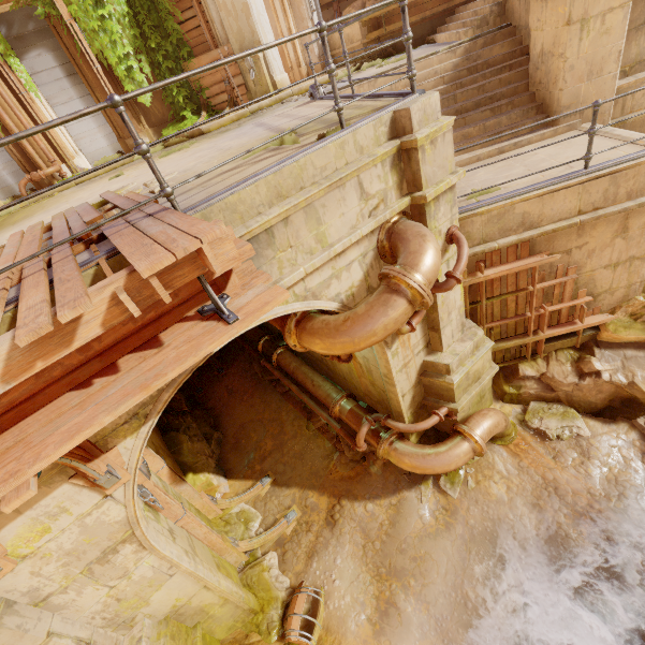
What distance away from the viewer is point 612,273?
6.51 m

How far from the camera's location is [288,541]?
23.1 ft

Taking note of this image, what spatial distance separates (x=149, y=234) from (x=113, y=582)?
4.01 metres

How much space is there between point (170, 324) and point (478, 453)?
231 inches

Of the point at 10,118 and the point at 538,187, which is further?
the point at 10,118

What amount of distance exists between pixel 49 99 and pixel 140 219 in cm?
1119

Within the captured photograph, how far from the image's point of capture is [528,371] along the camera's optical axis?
7416mm

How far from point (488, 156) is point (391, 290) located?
17.0ft

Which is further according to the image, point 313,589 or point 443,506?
point 443,506

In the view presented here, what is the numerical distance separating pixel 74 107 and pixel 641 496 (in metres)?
17.2

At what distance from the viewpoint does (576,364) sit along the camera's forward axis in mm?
7205

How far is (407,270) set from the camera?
13.1 feet

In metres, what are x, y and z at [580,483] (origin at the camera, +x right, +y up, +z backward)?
(4.82, -3.02, -6.39)

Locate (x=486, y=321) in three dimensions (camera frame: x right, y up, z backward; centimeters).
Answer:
(336, 1, -702)

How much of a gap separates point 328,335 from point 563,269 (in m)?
5.08

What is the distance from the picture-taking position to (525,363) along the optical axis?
7550 millimetres

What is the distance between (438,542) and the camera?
630 centimetres

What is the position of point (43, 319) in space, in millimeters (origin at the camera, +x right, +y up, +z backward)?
(-1594, 16, -1965)

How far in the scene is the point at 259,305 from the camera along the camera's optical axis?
2868 mm

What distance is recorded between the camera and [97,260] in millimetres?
2913

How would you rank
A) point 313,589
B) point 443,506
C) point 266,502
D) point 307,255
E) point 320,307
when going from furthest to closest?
point 266,502 → point 443,506 → point 313,589 → point 320,307 → point 307,255

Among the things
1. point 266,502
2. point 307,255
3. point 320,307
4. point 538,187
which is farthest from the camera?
point 266,502
